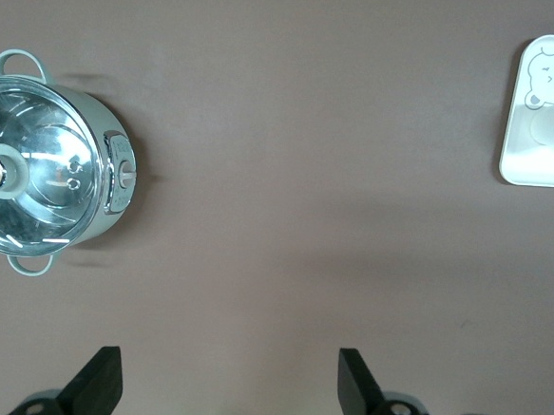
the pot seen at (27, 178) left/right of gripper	Left
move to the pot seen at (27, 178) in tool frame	27.8 cm left, 10.1 cm up, 31.1 cm forward
